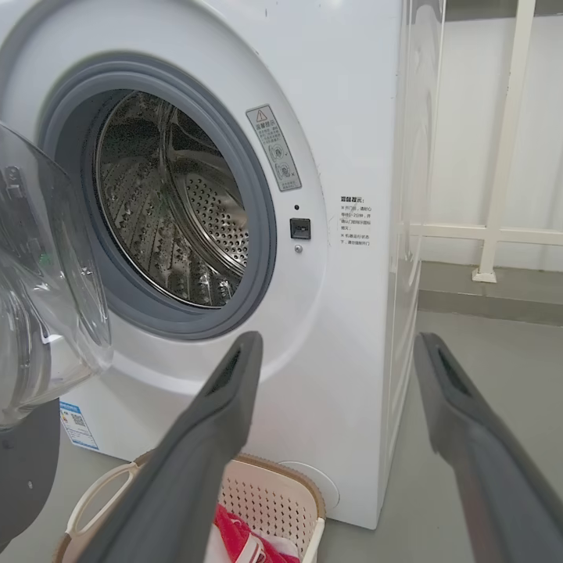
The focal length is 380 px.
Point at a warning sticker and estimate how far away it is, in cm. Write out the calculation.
Position in the image: (262, 118)
Opposite edges: (257, 107), (293, 188)
Span in pixels = sqrt((293 - 257)^2 + (188 - 107)^2) = 89 px
True span: about 8.4 cm
Distance = focal length * true span / span in pixels = 380 * 8.4 / 89 = 35.9 cm
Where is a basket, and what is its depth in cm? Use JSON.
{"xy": [269, 493], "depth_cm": 52.2}
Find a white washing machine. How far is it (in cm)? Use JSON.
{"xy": [227, 114], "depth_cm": 38.5}
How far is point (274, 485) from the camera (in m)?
0.516
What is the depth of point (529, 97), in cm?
103.2
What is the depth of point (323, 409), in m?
0.473
